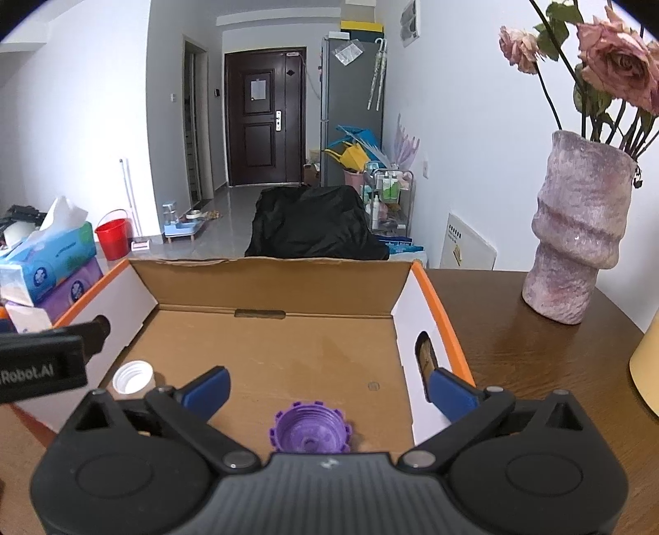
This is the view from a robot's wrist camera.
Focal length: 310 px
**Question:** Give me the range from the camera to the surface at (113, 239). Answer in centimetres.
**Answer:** 215.2

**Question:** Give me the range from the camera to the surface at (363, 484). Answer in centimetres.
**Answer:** 4.9

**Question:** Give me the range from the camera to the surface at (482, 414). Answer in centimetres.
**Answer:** 7.3

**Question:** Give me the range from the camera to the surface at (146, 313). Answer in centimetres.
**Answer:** 31.5

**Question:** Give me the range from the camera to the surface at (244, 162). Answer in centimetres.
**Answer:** 414.2

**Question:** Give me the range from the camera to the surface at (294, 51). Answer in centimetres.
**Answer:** 327.5

